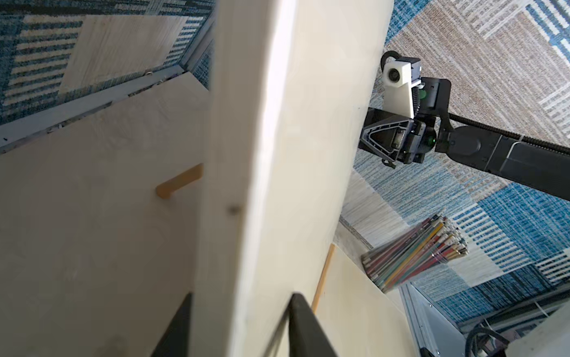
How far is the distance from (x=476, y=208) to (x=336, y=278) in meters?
0.40

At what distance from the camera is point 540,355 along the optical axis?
1.591ft

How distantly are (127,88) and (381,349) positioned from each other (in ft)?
1.93

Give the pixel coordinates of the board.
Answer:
(293, 127)

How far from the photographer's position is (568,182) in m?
0.45

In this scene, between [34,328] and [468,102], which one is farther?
[468,102]

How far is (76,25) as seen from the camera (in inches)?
9.79

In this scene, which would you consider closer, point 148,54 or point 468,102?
point 148,54

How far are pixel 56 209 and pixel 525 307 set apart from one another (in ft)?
3.33

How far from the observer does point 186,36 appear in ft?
1.66

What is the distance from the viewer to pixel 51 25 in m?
0.22

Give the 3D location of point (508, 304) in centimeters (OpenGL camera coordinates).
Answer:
(56.1, -29.5, -81.8)

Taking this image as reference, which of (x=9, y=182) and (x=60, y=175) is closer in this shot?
(x=9, y=182)

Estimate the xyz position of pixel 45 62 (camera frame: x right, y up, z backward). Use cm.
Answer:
(-25.0, 11.2, -24.4)

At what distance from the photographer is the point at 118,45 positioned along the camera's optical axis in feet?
1.09

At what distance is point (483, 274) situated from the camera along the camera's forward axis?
2.575 ft

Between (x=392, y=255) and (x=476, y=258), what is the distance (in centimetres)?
27.6

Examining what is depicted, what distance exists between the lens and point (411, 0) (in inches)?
20.45
